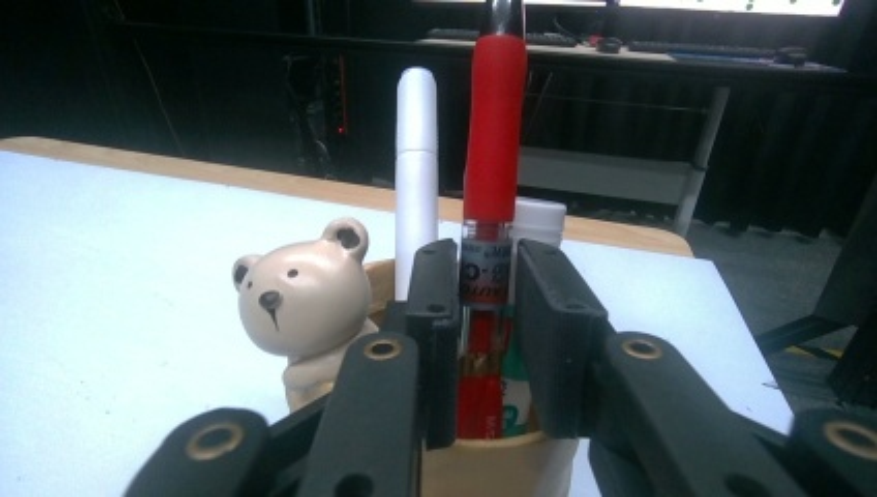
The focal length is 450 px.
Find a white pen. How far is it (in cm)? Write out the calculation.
Location: (414, 92)
Opposite edges: (396, 184), (437, 184)
Size in pixels = 437 - 396 = 41 px
Actual size: about 1.2 cm
Depth = focal length * actual size / size in pixels = 450 * 1.2 / 41 = 13.2 cm
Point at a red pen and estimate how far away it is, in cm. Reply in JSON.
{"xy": [501, 48], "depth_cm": 8.8}
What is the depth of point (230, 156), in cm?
138.8
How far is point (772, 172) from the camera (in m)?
1.86
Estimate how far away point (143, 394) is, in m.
0.19
